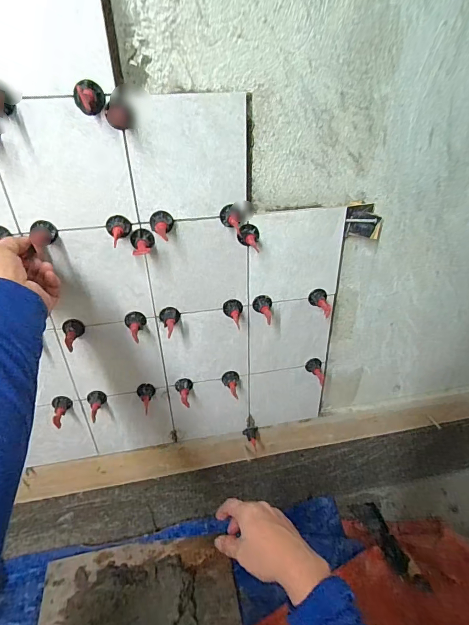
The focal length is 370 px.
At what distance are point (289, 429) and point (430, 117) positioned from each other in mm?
618

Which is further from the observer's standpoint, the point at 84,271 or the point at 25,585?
the point at 25,585

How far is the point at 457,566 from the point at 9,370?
1.029 meters

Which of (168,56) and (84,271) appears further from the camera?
(84,271)

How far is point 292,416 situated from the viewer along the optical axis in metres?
0.773

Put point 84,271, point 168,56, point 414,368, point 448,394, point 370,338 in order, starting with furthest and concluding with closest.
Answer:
1. point 448,394
2. point 414,368
3. point 370,338
4. point 84,271
5. point 168,56

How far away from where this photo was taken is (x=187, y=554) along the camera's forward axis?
0.901 metres

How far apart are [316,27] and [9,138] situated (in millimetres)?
382

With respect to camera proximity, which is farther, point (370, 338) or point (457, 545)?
point (457, 545)

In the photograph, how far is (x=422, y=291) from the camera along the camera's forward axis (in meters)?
0.691

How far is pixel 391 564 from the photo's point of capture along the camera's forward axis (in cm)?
86.2

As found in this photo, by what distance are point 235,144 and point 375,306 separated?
0.398 meters

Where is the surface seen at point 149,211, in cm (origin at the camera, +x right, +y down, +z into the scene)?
(-11.4, -13.5, 49.0)

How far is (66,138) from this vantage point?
429 mm

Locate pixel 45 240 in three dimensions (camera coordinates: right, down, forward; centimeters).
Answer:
(-24.9, -9.5, 48.2)

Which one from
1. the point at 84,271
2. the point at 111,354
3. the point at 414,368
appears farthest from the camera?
the point at 414,368

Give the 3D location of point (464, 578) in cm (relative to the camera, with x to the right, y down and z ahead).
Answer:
(52.1, 60.0, 82.8)

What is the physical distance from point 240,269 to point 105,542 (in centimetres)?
79.1

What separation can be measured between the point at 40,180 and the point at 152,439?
0.508 meters

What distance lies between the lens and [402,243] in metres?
0.623

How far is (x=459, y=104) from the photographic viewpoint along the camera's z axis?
0.519m

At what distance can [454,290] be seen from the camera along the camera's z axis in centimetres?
70.6

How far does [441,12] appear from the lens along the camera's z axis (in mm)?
455
